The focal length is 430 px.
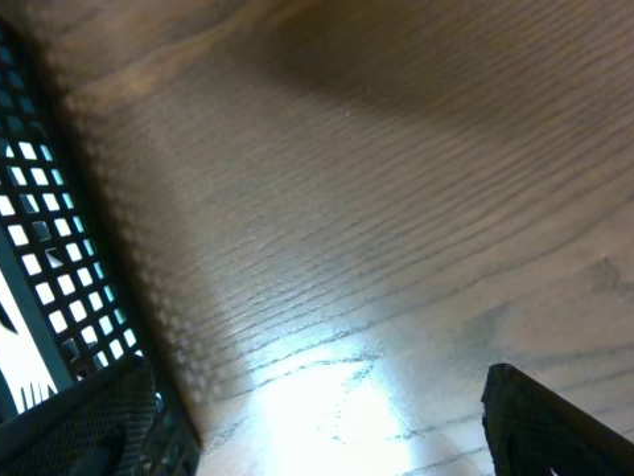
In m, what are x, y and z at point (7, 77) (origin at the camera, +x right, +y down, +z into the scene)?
(-0.139, -0.072, 0.190)

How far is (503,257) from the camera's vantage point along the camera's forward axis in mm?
222

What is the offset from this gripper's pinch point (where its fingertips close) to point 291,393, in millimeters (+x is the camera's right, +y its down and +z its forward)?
(-14, 52, 144)

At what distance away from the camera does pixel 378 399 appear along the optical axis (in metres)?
0.237

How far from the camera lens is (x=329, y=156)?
219mm

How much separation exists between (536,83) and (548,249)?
0.272 feet

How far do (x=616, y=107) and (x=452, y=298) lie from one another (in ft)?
0.403

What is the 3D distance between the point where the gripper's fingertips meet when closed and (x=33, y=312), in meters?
0.112

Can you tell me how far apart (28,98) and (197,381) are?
6.59 inches

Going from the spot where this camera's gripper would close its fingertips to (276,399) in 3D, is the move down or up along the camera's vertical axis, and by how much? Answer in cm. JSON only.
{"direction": "down", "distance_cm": 5.6}

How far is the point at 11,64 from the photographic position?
0.199m

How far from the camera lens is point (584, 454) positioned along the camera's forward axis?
0.060 metres

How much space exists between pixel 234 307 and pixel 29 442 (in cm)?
17.1

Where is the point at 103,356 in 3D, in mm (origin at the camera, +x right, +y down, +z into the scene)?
(-92, 51, 183)

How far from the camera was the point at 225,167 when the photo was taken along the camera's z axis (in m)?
0.223

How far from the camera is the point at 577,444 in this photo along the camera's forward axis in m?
0.062

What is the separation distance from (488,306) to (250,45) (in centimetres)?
18.1

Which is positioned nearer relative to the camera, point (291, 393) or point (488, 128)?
point (488, 128)

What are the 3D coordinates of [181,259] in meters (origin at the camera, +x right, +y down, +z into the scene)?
(-0.073, 0.012, 0.231)

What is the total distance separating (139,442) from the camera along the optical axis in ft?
0.298

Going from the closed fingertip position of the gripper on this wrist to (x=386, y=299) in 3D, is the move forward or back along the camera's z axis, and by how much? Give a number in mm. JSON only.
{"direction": "forward", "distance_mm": 134}

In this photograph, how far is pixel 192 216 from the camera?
22.7cm

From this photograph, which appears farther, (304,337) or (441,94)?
(304,337)

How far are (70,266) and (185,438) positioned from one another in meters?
0.114

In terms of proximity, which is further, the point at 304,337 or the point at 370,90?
the point at 304,337
